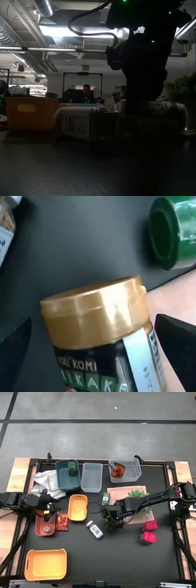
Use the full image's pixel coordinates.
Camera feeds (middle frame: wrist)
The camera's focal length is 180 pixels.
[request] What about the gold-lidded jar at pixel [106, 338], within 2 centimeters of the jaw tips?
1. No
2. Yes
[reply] 1
